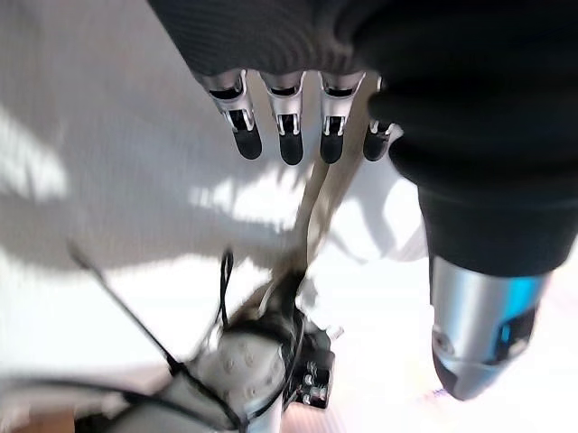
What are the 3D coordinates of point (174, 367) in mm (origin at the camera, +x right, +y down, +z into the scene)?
(-61, 68, 143)

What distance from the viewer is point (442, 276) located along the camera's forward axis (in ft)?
0.25

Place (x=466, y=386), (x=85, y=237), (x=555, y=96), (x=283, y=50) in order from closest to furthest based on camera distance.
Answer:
(x=555, y=96) < (x=283, y=50) < (x=466, y=386) < (x=85, y=237)

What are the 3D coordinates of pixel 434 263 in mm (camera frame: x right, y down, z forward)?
(39, 9, 79)

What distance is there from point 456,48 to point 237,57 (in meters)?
0.05

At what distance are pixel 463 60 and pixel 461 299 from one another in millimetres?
56

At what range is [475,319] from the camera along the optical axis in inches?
2.94

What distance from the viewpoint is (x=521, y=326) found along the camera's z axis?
0.07 m

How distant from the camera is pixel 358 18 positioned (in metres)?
0.05

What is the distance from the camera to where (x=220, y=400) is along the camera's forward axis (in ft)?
0.41

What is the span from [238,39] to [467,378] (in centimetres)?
11.1

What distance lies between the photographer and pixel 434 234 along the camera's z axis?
0.07 metres

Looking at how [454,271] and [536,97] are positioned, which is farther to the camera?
[454,271]

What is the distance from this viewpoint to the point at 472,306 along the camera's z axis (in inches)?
2.90

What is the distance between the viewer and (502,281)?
0.07 metres

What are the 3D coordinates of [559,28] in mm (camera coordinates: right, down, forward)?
(38, -29, 40)

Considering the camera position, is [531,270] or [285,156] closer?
[531,270]

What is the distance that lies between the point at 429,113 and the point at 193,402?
0.442 ft

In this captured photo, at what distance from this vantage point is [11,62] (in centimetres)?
17.3

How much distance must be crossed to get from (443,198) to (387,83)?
28 mm

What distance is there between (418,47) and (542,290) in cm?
6.1

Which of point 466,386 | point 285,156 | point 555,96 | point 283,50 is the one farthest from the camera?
point 285,156
